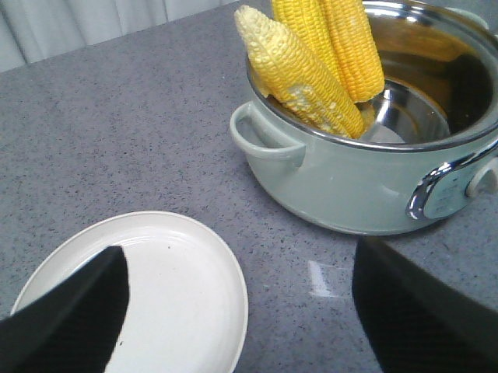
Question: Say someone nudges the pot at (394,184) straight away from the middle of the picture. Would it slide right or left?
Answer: right

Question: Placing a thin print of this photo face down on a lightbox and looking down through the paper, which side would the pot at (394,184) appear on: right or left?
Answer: left

